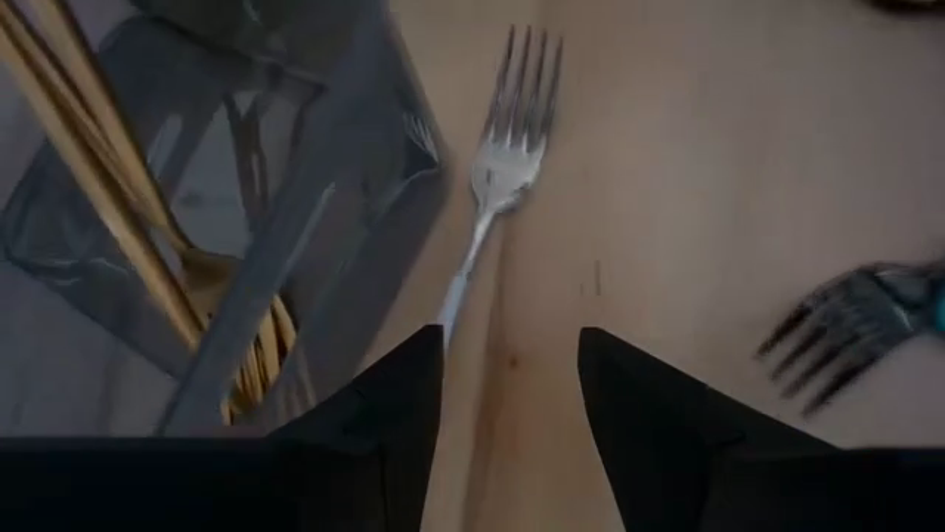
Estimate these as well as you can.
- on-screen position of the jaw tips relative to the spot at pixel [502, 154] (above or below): Below.
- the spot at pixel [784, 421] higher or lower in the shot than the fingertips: Lower.
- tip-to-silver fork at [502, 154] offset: Left 0.002 m / up 0.038 m / forward 0.061 m.
